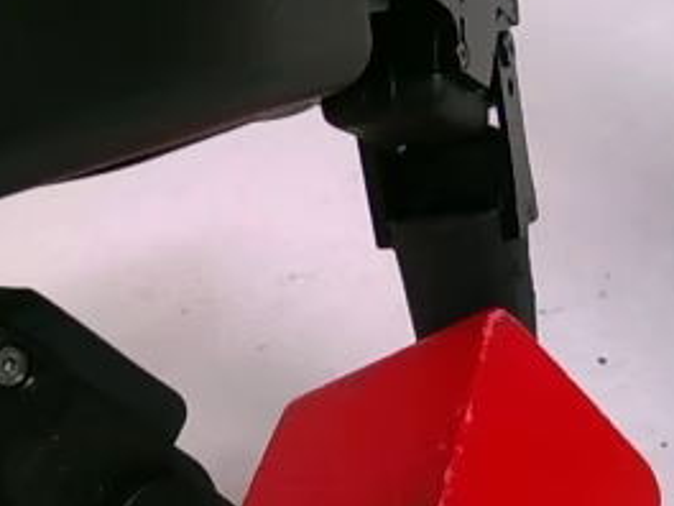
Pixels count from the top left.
Operator: The spot at (585, 269) — depth in centimeters? A rough figure will do. Digits only.
Robot: 25
Operator: The spot at (591, 274) — depth in centimeters? A rough figure will do. Digits only.
Robot: 25
Operator: The spot at (134, 187) — depth in centimeters? A rough figure will do. Digits only.
Robot: 33
Operator: The spot at (468, 236) — depth in centimeters? A rough figure will do. Digits only.
Robot: 15
Operator: The spot at (570, 221) — depth in centimeters? A rough figure will do. Digits only.
Robot: 27
Operator: The spot at (481, 162) — depth in centimeters? A rough figure will do. Digits only.
Robot: 15
